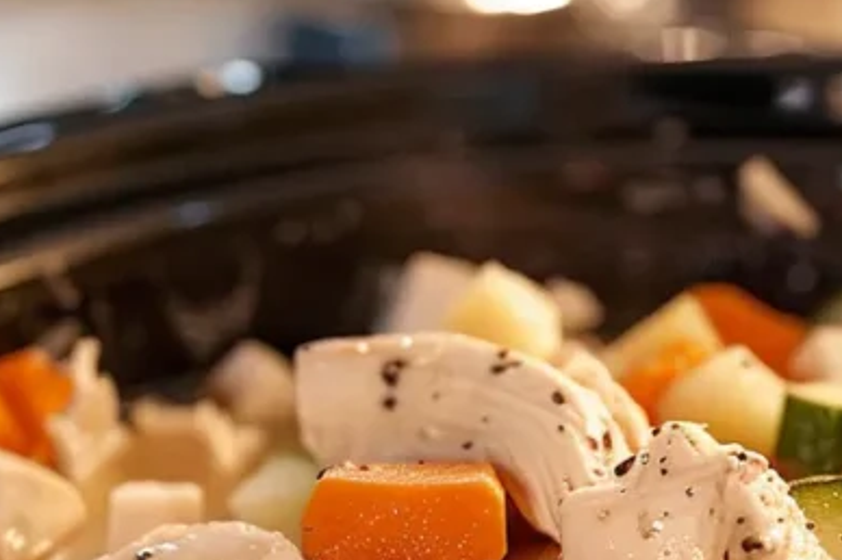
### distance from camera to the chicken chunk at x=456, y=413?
The depth is 48.8 cm.

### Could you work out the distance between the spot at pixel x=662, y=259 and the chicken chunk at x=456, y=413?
The distance is about 12.4 cm.

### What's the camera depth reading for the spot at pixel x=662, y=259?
Depth: 60.4 cm.

